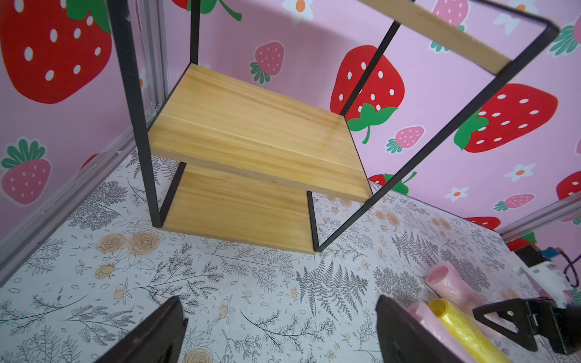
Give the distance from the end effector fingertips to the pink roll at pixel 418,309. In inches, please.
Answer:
~16 inches
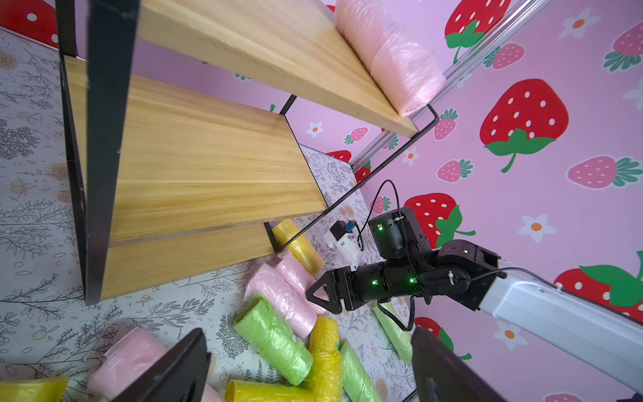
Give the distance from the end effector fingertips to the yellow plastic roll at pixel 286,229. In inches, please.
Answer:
~15 inches
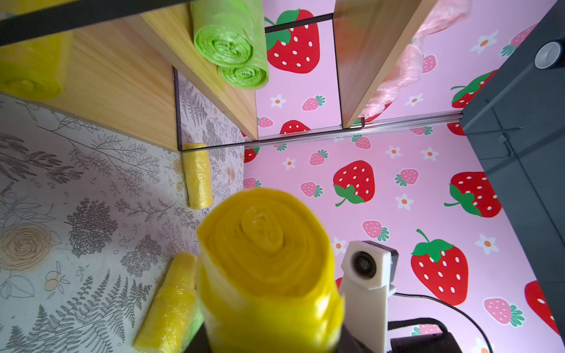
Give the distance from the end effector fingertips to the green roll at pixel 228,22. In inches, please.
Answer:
~7 inches
